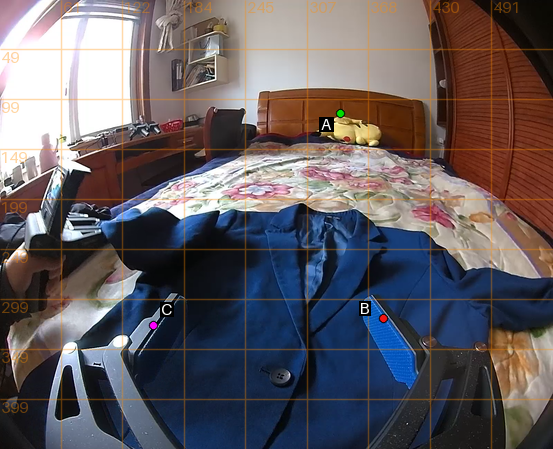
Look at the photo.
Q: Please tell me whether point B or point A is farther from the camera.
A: point A
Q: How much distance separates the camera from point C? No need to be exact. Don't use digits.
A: eight centimetres
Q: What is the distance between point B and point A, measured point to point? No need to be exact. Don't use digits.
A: one hundred seventy-six centimetres
